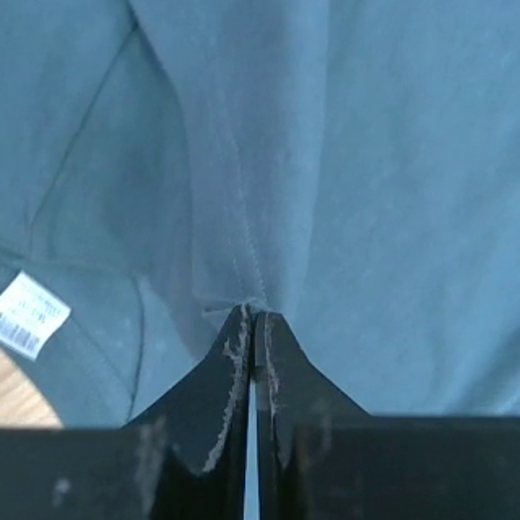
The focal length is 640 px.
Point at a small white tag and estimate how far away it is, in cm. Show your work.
Pixel: (26, 316)
Edges: (5, 344), (45, 290)
Size in the image = √((45 − 5)² + (344 − 290)²) = 67 px
True size ≈ 2.8 cm
Depth = focal length × true size / size in the image = 640 × 2.8 / 67 = 26.7 cm
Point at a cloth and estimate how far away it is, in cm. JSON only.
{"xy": [437, 104], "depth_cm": 28.3}
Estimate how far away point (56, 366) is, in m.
0.274
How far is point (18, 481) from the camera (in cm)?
3.2
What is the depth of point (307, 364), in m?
0.105
